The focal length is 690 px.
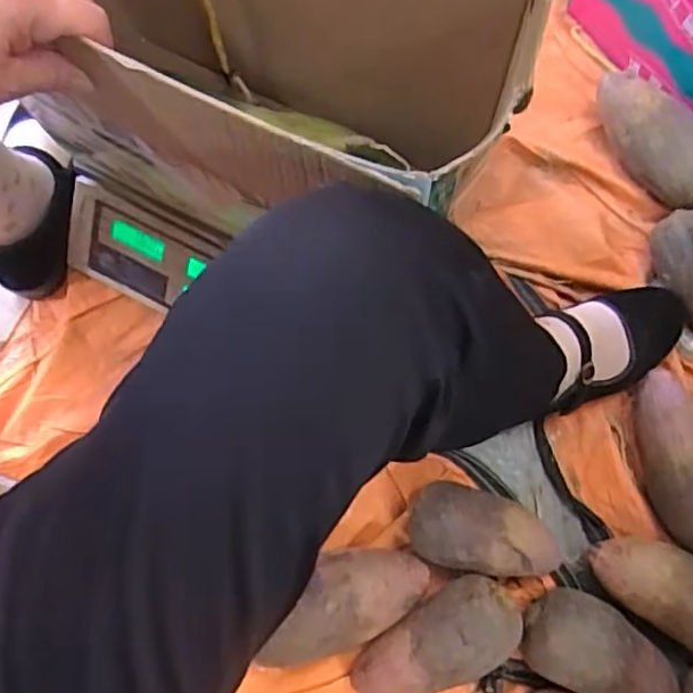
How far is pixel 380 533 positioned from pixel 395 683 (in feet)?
0.428

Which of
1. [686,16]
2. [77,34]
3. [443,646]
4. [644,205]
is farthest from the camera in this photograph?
[644,205]

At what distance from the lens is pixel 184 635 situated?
11.60 inches

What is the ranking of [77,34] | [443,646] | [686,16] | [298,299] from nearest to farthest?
[298,299] → [77,34] → [443,646] → [686,16]

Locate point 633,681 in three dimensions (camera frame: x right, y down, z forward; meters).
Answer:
(0.229, 0.268, 0.548)

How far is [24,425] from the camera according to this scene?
0.678 m

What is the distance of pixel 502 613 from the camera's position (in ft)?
1.840

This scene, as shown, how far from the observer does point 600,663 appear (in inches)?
21.44

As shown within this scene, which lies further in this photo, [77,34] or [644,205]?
[644,205]

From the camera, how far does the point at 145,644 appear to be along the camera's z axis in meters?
0.295

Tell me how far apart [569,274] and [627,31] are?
278 millimetres

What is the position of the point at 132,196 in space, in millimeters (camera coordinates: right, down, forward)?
(-194, -137, 637)

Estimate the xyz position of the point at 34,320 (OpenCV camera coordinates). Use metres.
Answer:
(-0.316, -0.026, 0.713)

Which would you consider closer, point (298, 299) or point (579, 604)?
point (298, 299)

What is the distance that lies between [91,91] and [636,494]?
0.552 m

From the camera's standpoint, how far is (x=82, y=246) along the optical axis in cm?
69.8

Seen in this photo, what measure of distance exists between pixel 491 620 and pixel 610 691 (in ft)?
0.369

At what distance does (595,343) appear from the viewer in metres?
0.622

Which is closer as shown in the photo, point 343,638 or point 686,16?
point 343,638

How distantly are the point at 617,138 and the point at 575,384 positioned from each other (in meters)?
0.274

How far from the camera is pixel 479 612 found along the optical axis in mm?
554

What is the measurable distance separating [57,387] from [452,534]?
402 mm

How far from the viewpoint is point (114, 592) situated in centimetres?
30.1
